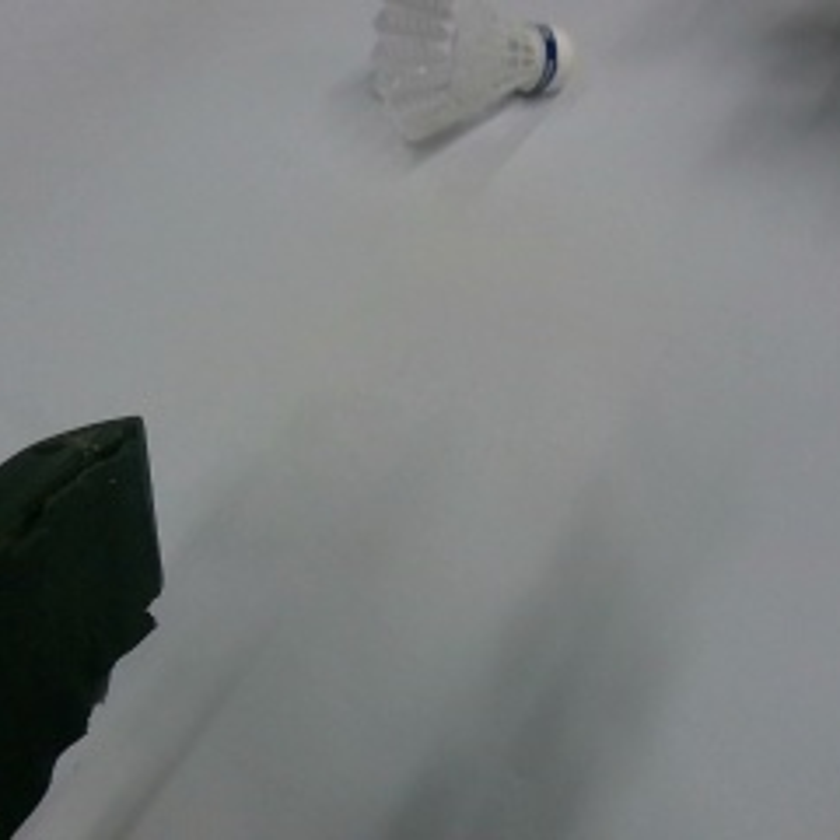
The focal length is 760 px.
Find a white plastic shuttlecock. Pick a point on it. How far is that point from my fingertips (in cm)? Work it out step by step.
Where the fingertips would meet: at (523, 470), depth ≈ 11.4 cm
White plastic shuttlecock: at (460, 57), depth ≈ 28.8 cm
Forward = object depth − fingertip depth = 28.8 − 11.4 = 17.4 cm
Right of the fingertips ≈ -0.9 cm
Down from the fingertips ≈ -14.6 cm
Total distance = √(forward² + right² + down²) = √(17.4² + (-0.9)² + (-14.6)²) = 22.7 cm
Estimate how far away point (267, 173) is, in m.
0.29
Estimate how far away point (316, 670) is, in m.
0.20
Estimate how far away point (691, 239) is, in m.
0.29
